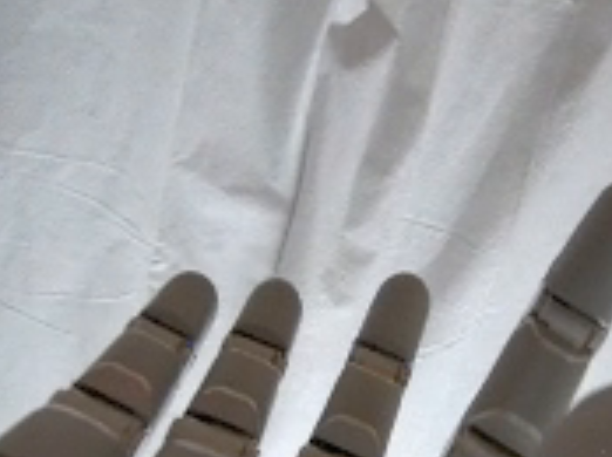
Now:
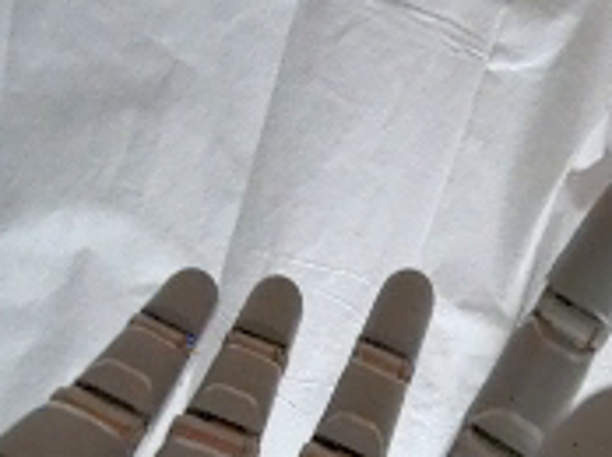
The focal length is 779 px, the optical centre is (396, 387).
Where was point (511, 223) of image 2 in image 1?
[274, 91]
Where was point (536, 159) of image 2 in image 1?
[292, 12]
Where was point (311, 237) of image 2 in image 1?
[31, 120]
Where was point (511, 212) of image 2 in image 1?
[273, 79]
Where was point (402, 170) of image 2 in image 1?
[134, 31]
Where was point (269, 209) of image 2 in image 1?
out of view
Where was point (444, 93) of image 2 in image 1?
out of view
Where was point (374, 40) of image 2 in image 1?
out of view
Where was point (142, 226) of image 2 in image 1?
out of view
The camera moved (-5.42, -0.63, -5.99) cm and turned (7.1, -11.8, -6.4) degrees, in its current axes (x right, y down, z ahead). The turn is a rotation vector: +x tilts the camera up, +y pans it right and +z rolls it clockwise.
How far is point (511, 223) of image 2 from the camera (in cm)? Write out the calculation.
In image 1: (274, 91)
Lens distortion: small, but non-square pixels can throw off triangulation
Depth by eye ≈ 78.3 cm
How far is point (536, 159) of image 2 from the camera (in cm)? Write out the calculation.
In image 1: (292, 12)
Lens distortion: small, but non-square pixels can throw off triangulation
Depth by eye ≈ 75.4 cm
